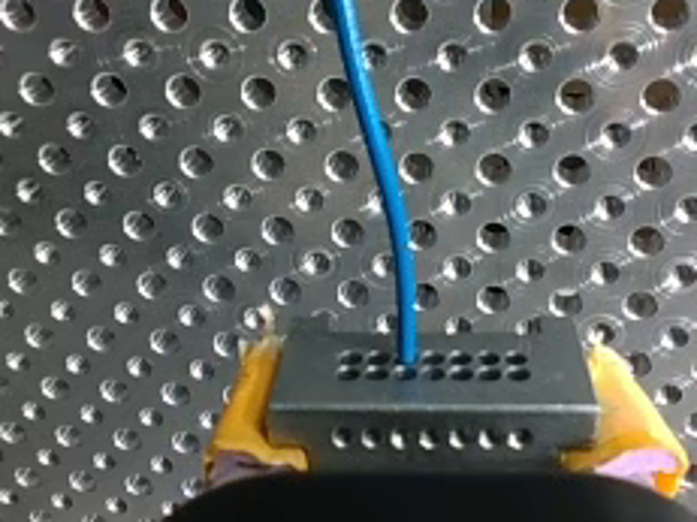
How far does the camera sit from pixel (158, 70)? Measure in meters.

Close to 0.237 m.

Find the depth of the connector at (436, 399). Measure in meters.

0.122 m, roughly.

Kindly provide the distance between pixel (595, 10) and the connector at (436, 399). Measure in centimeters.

The distance is about 12.4 cm.

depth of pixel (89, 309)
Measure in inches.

Roughly 11.1 in.

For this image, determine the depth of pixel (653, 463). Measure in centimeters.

It's 12.2 cm away.

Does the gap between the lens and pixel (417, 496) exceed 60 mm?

yes

